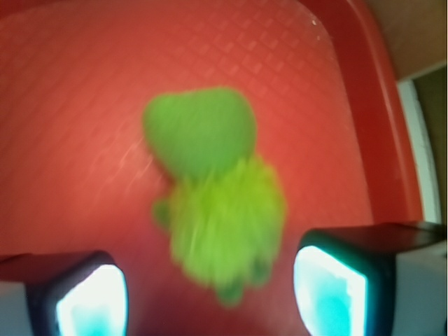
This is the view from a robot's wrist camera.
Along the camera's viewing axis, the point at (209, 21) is 10.4 cm out.
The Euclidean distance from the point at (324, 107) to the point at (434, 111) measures 6.7 cm.
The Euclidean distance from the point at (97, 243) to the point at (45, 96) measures 6.3 cm.
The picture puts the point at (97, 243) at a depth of 9.0 cm.
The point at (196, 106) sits 9.4 cm from the camera.
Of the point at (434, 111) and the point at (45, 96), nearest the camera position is the point at (45, 96).
